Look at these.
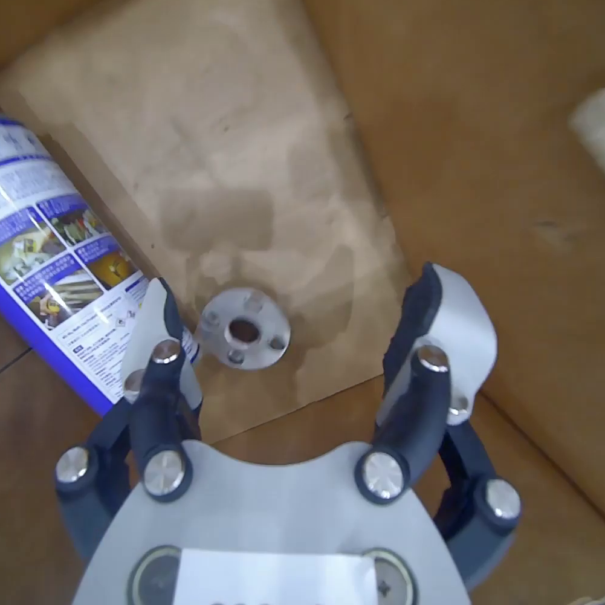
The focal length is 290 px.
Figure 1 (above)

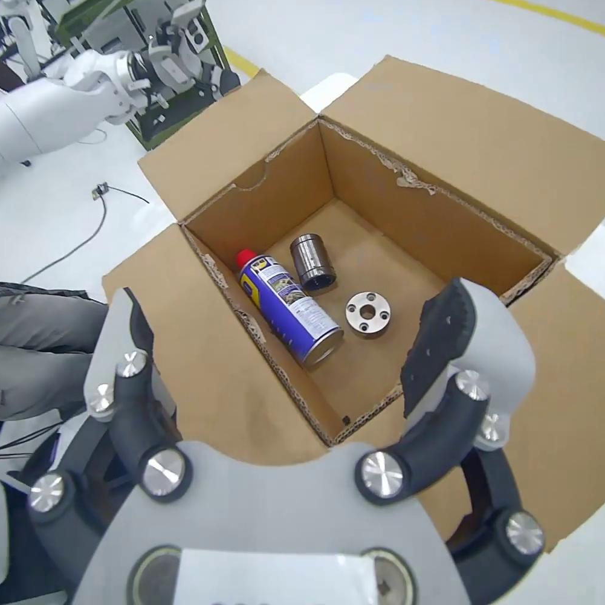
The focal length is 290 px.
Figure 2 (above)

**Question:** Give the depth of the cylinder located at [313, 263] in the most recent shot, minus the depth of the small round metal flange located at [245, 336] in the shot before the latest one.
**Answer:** 0.224 m.

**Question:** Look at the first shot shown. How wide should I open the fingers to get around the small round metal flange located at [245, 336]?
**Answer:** 0.056 m.

